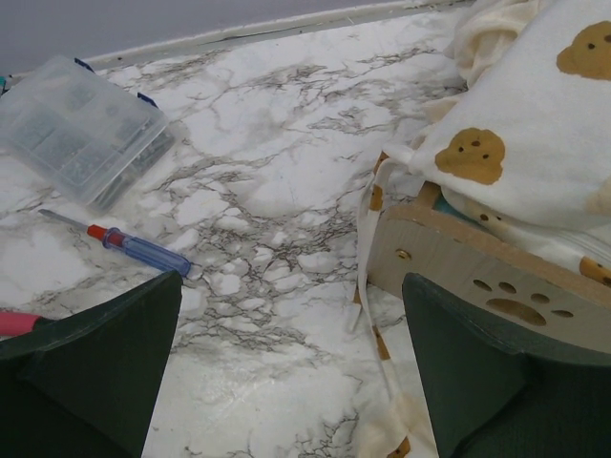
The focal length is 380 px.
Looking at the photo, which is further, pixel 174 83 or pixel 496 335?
pixel 174 83

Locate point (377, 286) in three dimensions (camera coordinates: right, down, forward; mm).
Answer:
(66, 51, 358)

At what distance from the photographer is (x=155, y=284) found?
0.127 meters

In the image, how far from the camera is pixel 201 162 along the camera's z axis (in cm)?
43.7

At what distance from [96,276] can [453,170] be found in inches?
14.07

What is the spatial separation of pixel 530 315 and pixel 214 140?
370mm

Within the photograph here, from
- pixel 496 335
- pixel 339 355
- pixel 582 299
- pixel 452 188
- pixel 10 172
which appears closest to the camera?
pixel 496 335

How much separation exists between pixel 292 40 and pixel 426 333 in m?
0.495

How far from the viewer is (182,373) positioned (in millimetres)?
339

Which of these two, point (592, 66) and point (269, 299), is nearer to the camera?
point (592, 66)

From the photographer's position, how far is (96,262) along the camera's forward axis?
393 millimetres

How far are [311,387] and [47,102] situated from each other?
44.6 cm

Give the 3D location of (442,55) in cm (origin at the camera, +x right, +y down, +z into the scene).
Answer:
(17.2, -22.9, 47.7)

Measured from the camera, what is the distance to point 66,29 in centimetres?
51.1

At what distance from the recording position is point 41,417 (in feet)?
0.233

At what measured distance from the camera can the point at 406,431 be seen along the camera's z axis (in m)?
0.270

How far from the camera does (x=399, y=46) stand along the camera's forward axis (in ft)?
1.607

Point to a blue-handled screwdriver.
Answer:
(138, 250)
